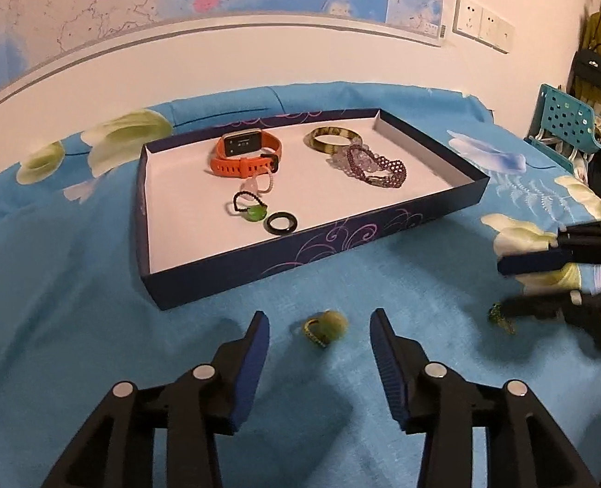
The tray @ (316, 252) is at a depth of 7 inches.
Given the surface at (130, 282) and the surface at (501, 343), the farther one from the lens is the surface at (130, 282).
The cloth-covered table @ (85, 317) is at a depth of 5 inches.
